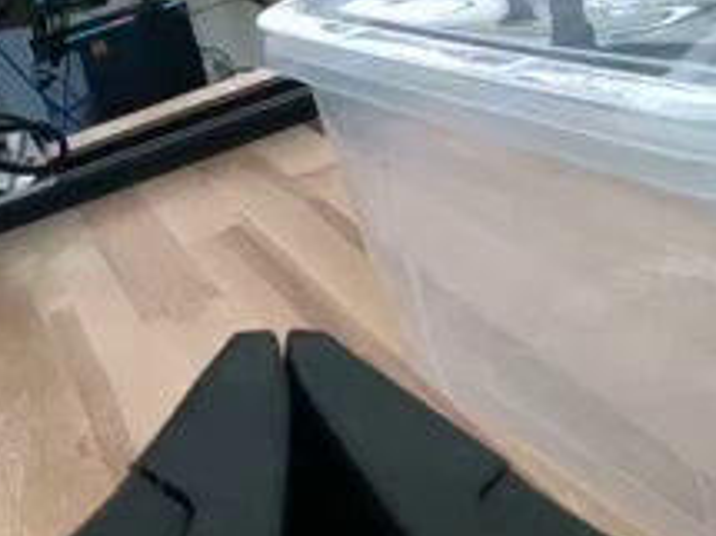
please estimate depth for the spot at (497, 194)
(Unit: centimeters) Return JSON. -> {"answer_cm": 33.8}
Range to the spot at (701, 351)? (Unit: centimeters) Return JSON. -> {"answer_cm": 30.1}
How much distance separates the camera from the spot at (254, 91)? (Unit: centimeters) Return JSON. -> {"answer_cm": 77.3}
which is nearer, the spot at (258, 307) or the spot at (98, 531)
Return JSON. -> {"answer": "spot at (98, 531)"}
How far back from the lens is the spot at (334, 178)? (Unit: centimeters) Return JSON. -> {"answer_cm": 63.6}
